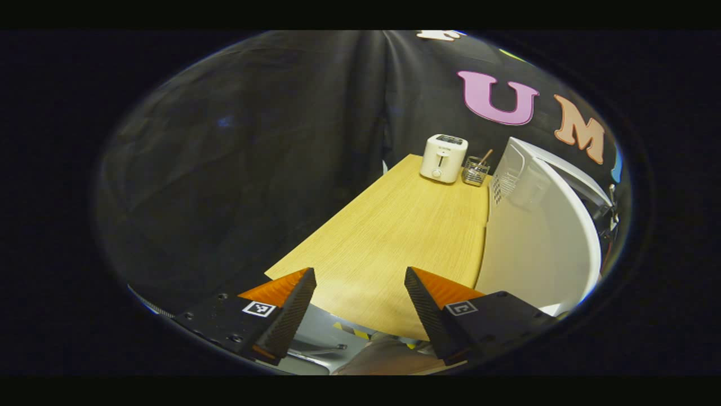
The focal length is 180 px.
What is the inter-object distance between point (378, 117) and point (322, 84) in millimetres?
327

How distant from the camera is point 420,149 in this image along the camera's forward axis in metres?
0.692

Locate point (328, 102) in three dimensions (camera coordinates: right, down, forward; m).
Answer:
(-0.083, -0.308, 0.397)

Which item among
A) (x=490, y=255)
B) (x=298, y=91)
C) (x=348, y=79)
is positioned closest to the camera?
(x=490, y=255)

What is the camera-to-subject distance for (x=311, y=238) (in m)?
0.343

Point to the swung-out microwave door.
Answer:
(534, 243)

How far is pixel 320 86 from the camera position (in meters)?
0.353

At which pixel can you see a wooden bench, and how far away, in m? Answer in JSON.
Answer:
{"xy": [389, 236], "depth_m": 0.353}

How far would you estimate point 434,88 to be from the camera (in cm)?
50.4

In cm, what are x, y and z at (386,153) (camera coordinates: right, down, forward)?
(11.9, -27.2, 77.6)

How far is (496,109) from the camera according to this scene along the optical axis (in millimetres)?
414

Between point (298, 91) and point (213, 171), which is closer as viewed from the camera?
point (213, 171)

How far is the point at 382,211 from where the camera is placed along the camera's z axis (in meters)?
0.414

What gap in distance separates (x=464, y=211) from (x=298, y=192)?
1.487ft

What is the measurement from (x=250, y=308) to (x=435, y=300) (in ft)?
0.325

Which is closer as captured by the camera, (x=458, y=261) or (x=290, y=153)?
(x=458, y=261)

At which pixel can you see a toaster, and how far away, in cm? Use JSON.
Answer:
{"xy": [444, 159], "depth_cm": 46.2}

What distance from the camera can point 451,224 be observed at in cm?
38.1

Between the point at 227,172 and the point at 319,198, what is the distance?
30.4cm

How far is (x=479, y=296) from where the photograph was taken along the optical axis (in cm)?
7.7
